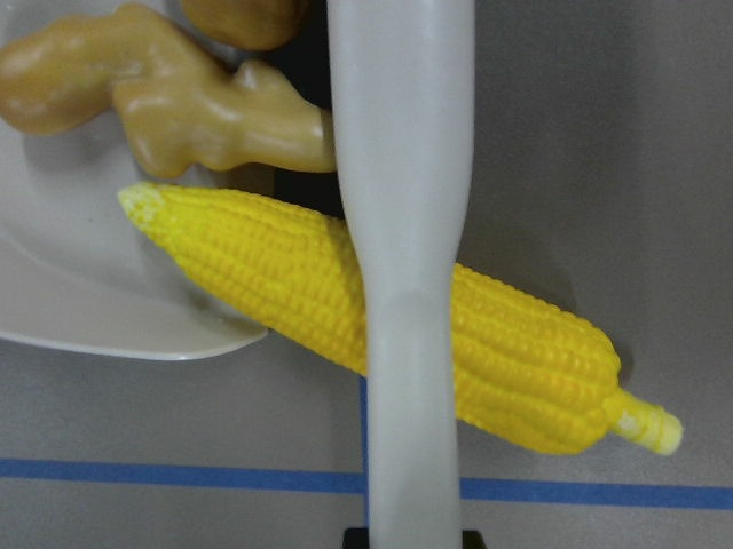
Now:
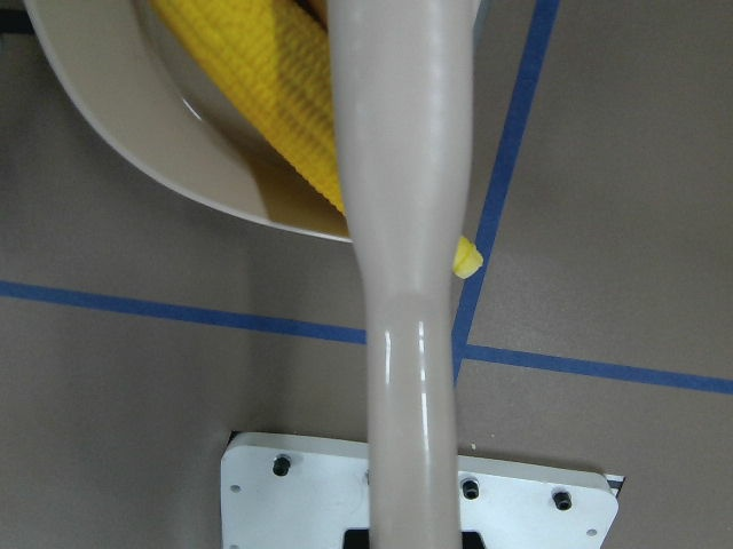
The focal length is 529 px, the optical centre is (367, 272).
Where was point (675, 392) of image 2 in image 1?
[700, 517]
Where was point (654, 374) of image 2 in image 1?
[659, 492]
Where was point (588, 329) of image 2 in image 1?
hidden
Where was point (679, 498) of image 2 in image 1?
out of view
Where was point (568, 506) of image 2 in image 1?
out of view
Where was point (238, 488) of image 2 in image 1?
out of view
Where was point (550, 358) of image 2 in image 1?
[501, 483]
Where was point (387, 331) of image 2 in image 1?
moved
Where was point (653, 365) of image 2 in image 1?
[652, 478]
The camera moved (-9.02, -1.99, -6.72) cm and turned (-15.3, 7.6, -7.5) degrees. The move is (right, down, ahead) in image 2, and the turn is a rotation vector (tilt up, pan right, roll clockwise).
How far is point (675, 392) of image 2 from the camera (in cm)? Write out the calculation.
Same point in image 1: (700, 517)
Lens distortion: small
With the camera's turn undone = (700, 517) rotated by (15.3, -7.6, 7.5) degrees = (566, 382)
Disparity in x = 566 - 675 = -109 px
Pixels from centre = 566 - 367 = 199 px
Depth = (focal length * move right - pixels from centre * move ahead) / disparity = (529 * (-9.02) - 199 * (-6.72)) / (-109) = (-4771.58 - (-1337.28)) / (-109) = -3434.3 / (-109) = 31.5 cm
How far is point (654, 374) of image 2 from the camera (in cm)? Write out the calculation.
Same point in image 1: (659, 492)
Lens distortion: small
With the camera's turn undone = (659, 492) rotated by (15.3, -7.6, 7.5) degrees = (538, 359)
Disparity in x = 538 - 654 = -116 px
Pixels from centre = 538 - 367 = 171 px
Depth = (focal length * move right - pixels from centre * move ahead) / disparity = (529 * (-9.02) - 171 * (-6.72)) / (-116) = (-4771.58 - (-1149.12)) / (-116) = -3622.46 / (-116) = 31.2 cm
